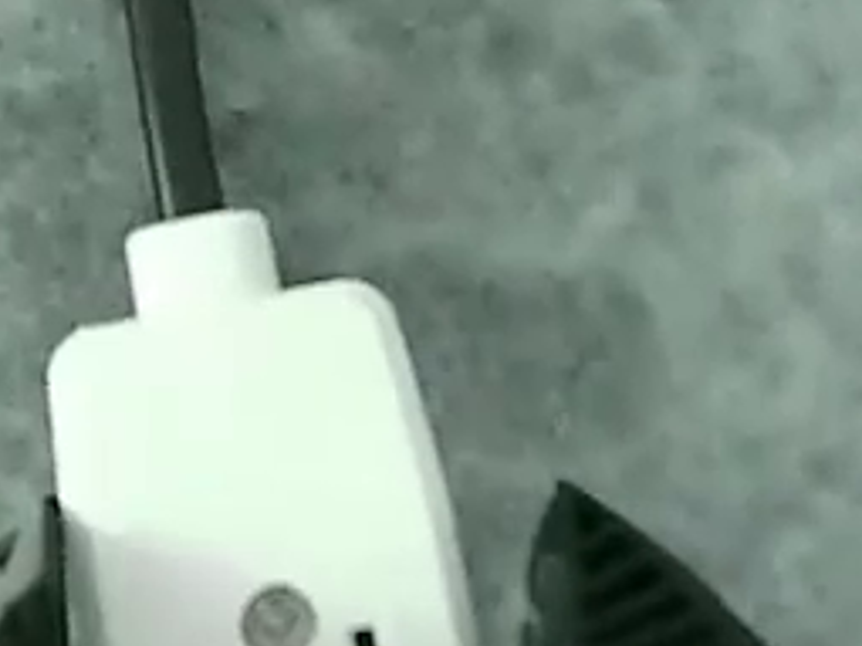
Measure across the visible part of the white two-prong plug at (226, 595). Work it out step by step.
Actual span ≈ 2.8 cm
Edges: (77, 628), (457, 546)
Apparent span = √((457 - 77)² + (628 - 546)²) = 389 px
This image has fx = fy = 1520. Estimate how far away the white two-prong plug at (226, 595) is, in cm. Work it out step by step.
Distance from the camera = focal length × actual span / apparent span = 1520 × 2.8 / 389 = 10.9 cm
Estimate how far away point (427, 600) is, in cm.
10.9
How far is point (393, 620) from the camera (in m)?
0.109
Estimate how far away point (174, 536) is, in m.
0.111
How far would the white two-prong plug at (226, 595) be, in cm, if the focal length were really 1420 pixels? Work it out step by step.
Distance from the camera = focal length × actual span / apparent span = 1420 × 2.8 / 389 = 10.2 cm
